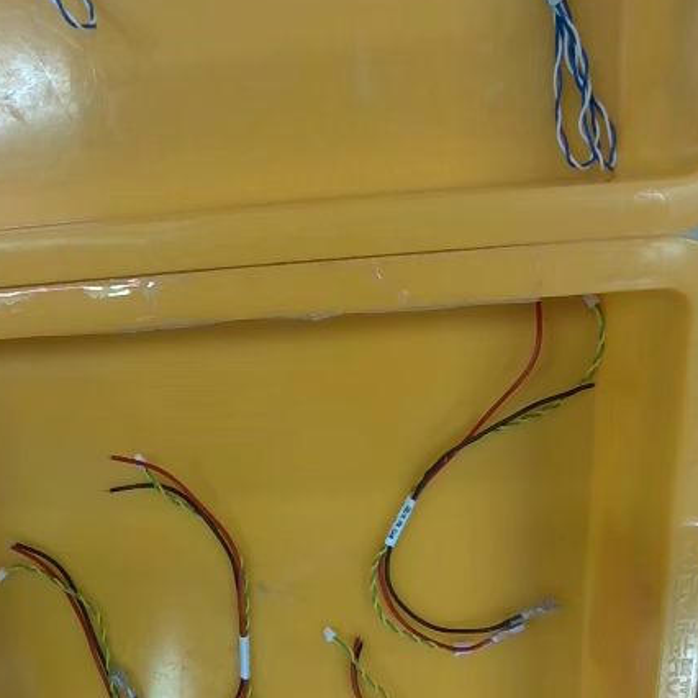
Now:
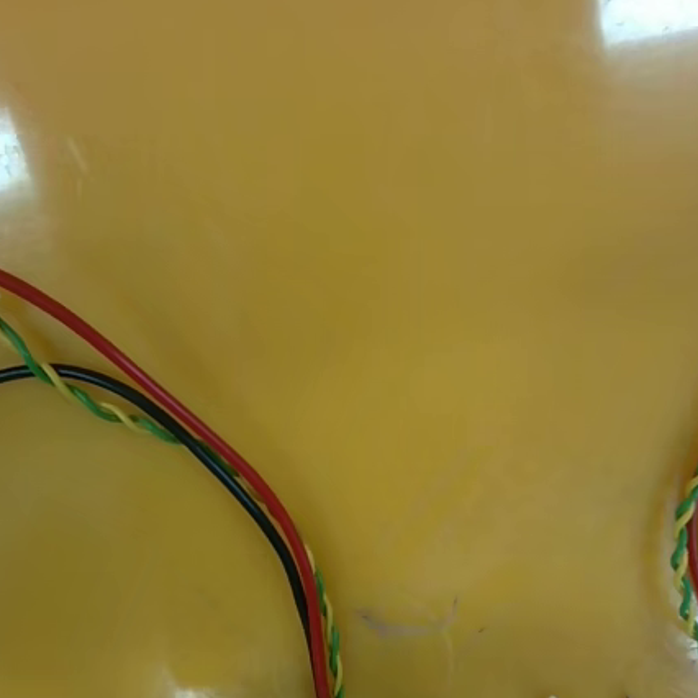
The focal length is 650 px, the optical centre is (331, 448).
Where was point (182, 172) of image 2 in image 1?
[213, 433]
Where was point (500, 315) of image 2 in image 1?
[313, 489]
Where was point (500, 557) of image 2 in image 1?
[310, 570]
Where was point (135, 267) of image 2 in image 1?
[193, 459]
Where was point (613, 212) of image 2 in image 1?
[351, 463]
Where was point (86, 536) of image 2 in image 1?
[162, 543]
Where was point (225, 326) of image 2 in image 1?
[221, 481]
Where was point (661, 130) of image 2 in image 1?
[367, 441]
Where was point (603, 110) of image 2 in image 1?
[349, 433]
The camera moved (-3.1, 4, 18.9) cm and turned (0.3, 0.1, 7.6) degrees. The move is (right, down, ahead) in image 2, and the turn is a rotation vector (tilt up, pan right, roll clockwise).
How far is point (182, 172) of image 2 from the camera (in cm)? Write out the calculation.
In image 1: (213, 433)
Lens distortion: small
Without the rotation = (213, 433) rotated by (-0.3, -0.1, -7.6) degrees = (211, 452)
Parallax in y = 452 - 172 = 280 px
Pixels from centre = 452 - 448 = 4 px
Depth = (focal length × move down - pixels from centre × move ahead) / parallax = (650 × 4 - 4 × 18.9) / 280 = (2600 - 75.6) / 280 = 2524.4 / 280 = 9.0 cm
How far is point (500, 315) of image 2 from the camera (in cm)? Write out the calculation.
In image 1: (313, 489)
Lens distortion: small
Without the rotation = (313, 489) rotated by (-0.3, -0.1, -7.6) degrees = (318, 495)
Parallax in x = 318 - 500 = -182 px
Pixels from centre = 318 - 331 = -13 px
Depth = (focal length × move right - pixels from centre × move ahead) / parallax = (650 × (-3.1) - (-13) × 18.9) / (-182) = (-2015 - (-245.7)) / (-182) = -1769.3 / (-182) = 9.7 cm
